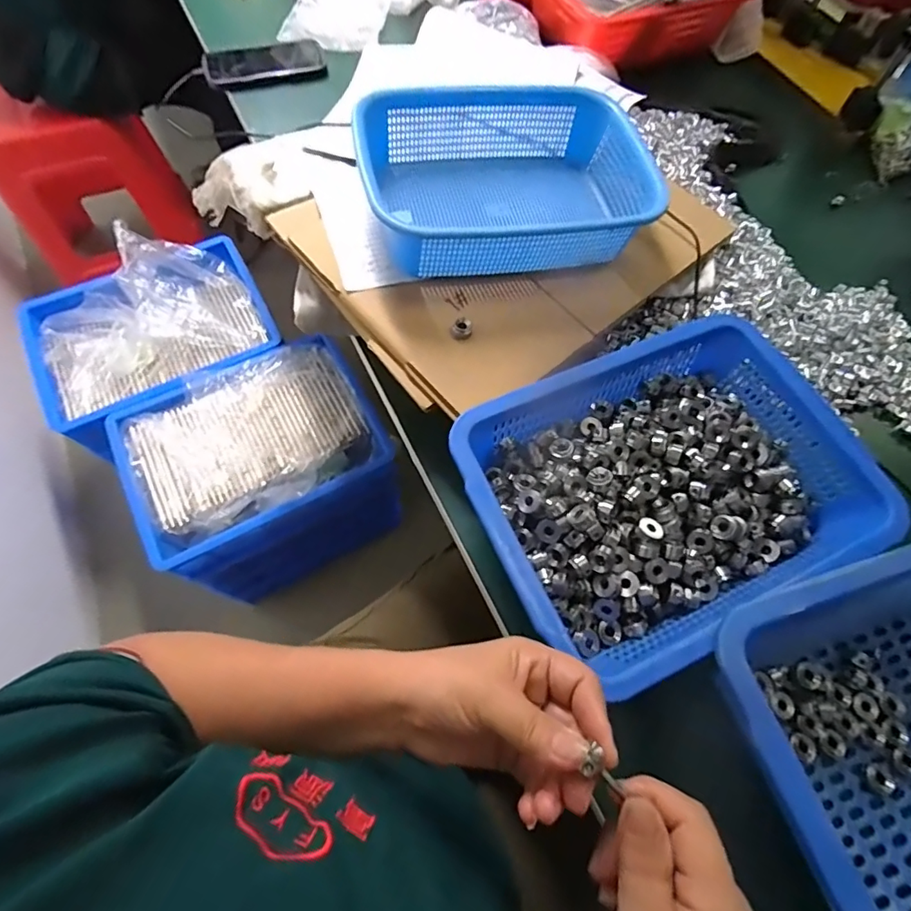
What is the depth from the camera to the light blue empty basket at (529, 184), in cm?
50.8
